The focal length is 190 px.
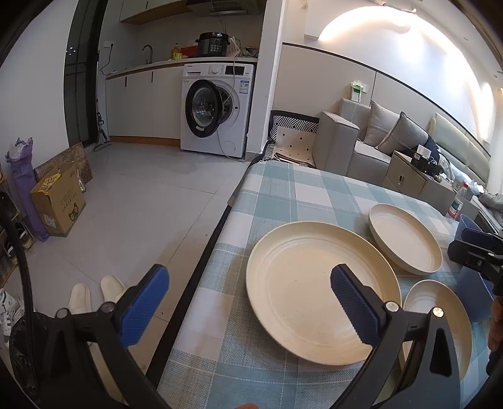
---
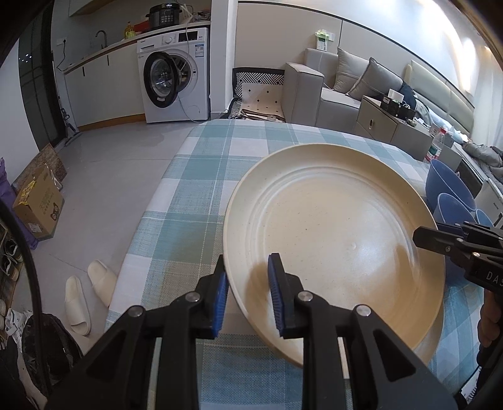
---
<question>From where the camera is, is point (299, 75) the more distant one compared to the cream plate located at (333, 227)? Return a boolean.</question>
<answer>true</answer>
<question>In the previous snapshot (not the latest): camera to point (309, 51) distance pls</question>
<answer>1.4 metres</answer>
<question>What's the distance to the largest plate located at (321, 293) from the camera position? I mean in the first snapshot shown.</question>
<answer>0.2 metres</answer>
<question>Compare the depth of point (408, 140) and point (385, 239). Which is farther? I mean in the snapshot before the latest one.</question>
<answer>point (408, 140)</answer>
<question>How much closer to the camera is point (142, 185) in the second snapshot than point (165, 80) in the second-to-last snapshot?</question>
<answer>0.4 metres</answer>
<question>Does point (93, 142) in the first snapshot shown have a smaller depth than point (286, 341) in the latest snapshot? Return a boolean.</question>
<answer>false</answer>
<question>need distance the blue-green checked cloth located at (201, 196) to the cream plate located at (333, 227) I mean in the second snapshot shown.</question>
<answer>0.2 metres</answer>
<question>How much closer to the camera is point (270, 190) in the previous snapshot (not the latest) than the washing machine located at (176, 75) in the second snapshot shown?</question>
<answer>0.6 metres</answer>
